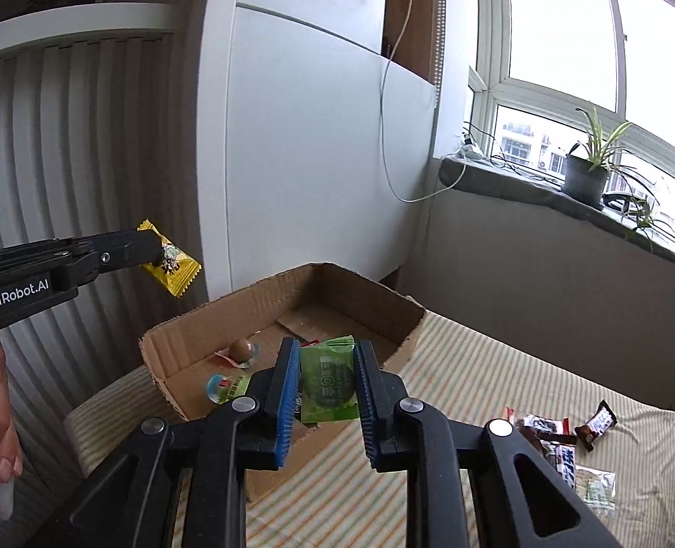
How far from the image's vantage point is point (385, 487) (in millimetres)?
194

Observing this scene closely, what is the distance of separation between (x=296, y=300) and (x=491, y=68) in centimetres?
145.5

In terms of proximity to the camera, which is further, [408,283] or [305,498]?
[408,283]

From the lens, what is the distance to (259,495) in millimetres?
171

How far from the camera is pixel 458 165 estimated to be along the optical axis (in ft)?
2.294

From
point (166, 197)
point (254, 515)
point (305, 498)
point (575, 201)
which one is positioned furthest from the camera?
point (575, 201)

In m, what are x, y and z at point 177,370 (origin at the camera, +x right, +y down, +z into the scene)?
(-0.164, 0.100, 0.266)

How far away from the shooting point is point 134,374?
26.3 cm

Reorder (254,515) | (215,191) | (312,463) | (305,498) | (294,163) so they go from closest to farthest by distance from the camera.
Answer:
(254,515) → (305,498) → (312,463) → (215,191) → (294,163)

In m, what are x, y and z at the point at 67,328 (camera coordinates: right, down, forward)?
(-0.386, 0.080, 0.294)

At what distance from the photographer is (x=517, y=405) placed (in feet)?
0.895

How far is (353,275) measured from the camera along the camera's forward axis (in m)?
0.373

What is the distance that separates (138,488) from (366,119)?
21.34 inches

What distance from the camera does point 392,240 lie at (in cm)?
74.0

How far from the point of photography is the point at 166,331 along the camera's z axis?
0.248 m

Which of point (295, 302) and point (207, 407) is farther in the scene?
point (295, 302)

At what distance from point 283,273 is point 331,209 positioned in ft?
0.584

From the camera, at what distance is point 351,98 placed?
41.7 centimetres

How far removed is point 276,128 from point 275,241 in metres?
0.155

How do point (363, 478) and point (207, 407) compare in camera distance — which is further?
point (207, 407)

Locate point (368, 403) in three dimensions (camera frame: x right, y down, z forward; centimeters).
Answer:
(0.9, 3.7, 7.9)

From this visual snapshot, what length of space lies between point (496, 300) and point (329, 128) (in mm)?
633

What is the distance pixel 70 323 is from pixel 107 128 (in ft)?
0.906
